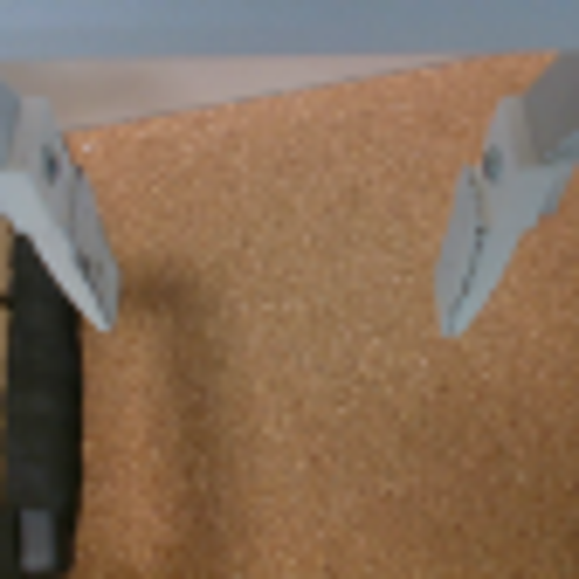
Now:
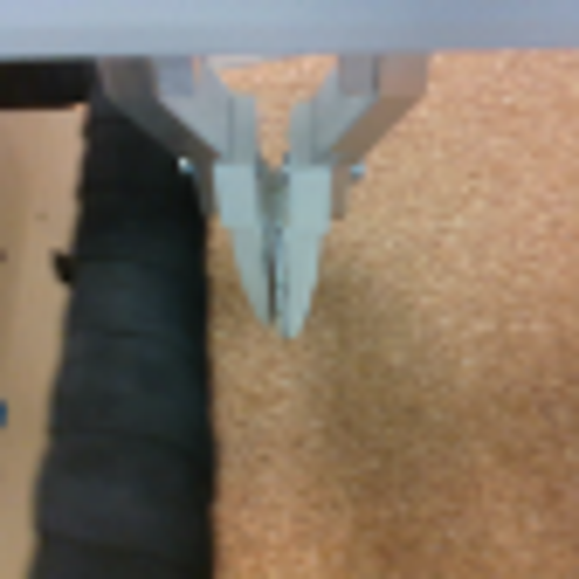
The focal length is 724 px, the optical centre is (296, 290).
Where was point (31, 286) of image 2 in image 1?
out of view
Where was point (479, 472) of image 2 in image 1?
[262, 398]
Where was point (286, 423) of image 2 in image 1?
[145, 378]
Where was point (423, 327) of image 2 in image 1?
[233, 312]
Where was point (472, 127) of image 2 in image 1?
[269, 173]
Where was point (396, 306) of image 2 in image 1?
[216, 299]
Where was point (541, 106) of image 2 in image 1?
[314, 158]
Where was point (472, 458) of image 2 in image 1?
[258, 390]
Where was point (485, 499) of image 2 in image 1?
[265, 413]
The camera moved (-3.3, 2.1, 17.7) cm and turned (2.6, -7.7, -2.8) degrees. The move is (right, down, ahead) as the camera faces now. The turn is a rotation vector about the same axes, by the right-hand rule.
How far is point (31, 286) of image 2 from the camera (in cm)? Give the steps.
In image 1: out of view, so can't triangulate
Depth: about 34.5 cm
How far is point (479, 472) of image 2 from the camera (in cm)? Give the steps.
In image 1: (262, 398)
Lens distortion: small
Without the rotation = (262, 398) rotated by (-2.6, 7.7, 2.8) degrees = (353, 433)
Parallax in x = 353 - 479 = -126 px
Pixels from centre = 353 - 296 = 57 px
Depth = (focal length * move right - pixels from centre * move ahead) / parallax = (724 * (-3.3) - 57 * 17.7) / (-126) = (-2389.2 - 1008.9) / (-126) = -3398.1 / (-126) = 27.0 cm
